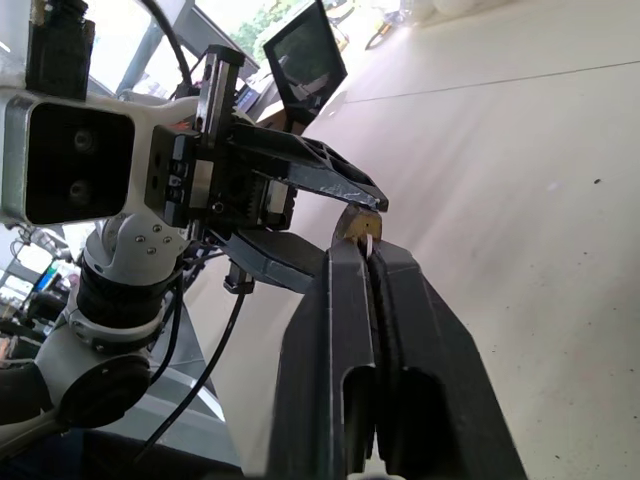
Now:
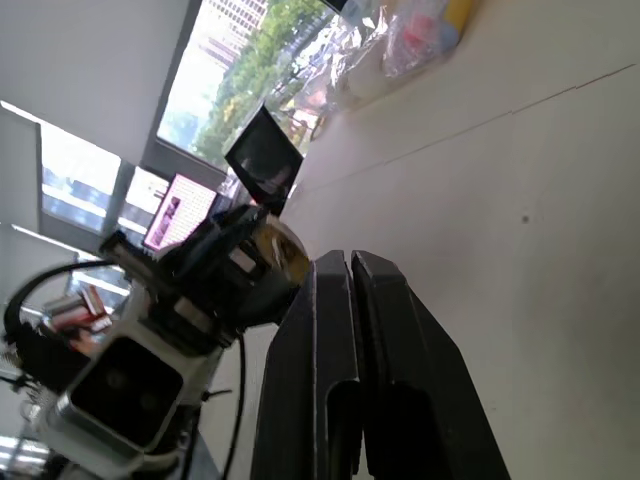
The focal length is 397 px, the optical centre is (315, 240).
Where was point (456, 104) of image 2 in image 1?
[554, 41]
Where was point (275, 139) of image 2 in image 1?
[321, 41]
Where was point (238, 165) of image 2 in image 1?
[275, 59]
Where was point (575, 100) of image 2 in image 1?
out of view
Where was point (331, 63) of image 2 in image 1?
out of view
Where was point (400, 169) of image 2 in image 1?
[466, 99]
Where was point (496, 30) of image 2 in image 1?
out of view
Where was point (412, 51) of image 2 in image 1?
out of view
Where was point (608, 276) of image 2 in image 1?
out of view
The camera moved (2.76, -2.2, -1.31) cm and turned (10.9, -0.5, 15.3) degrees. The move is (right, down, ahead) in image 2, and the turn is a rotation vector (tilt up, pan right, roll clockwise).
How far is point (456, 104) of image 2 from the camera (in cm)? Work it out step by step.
In image 1: (554, 41)
Lens distortion: small
With the camera's turn undone = (554, 41) rotated by (-10.9, 0.5, -15.3) degrees = (492, 77)
Disparity in x = 492 − 456 = 36 px
Pixels from centre = 492 − 315 = 177 px
Depth = (focal length × move right − pixels from centre × move ahead) ÷ disparity = (397 × 2.76 − 177 × (-1.31)) ÷ 36 = (1095.72 − (-231.87)) ÷ 36 = 1327.59 ÷ 36 = 36.9 cm
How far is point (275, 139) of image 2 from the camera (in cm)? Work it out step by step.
In image 1: (321, 41)
Lens distortion: small
With the camera's turn undone = (321, 41) rotated by (-10.9, 0.5, -15.3) degrees = (284, 132)
Disparity in x = 284 − 275 = 9 px, too small to triangulate
Depth by eye ≈ 107.8 cm
